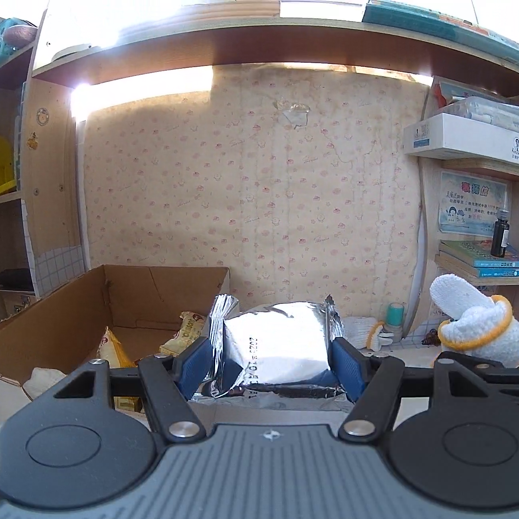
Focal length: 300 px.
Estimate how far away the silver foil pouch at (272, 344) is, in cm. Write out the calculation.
Actual span ≈ 5.2 cm
Edge pixels: (223, 347), (330, 341)
Apparent span = √((330 - 223)² + (347 - 341)²) = 107 px
Depth = focal length × actual span / apparent span = 300 × 5.2 / 107 = 14.6 cm
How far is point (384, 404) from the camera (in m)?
0.068
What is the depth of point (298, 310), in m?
0.154
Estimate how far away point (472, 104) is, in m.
0.237
